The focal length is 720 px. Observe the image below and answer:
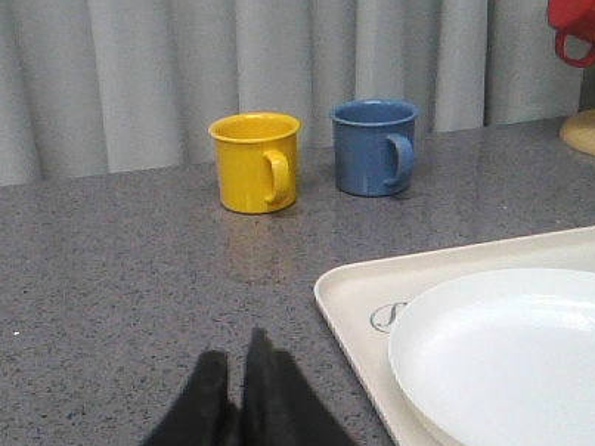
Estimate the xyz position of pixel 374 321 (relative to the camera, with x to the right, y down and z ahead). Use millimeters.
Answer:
(47, 61, 450)

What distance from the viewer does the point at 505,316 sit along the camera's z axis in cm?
44.5

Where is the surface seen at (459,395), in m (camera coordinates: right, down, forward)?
(0.084, 0.089, 0.381)

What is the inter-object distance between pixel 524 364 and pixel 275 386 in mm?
331

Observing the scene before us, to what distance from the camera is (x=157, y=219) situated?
0.614m

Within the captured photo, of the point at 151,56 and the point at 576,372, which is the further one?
the point at 151,56

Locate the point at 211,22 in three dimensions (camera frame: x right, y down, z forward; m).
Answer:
(-0.084, -0.196, 0.712)

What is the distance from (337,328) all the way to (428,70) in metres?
0.440

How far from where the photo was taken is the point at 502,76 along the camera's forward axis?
803 millimetres

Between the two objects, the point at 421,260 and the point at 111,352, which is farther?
the point at 421,260

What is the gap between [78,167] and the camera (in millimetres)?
730

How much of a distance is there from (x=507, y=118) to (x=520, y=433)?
52.8 cm

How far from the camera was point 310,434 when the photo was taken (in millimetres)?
89

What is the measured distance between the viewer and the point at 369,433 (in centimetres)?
36.1

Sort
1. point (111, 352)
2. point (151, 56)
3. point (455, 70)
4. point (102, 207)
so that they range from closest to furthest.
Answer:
point (111, 352), point (102, 207), point (151, 56), point (455, 70)

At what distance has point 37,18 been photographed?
2.196 ft

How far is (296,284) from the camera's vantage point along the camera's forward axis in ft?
1.643

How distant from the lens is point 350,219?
1.965ft

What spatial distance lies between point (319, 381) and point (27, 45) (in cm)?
46.2

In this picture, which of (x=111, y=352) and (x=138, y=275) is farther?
(x=138, y=275)

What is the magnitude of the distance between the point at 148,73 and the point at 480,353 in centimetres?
43.6

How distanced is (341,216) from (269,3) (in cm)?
23.5

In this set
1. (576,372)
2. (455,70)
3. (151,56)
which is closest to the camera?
(576,372)
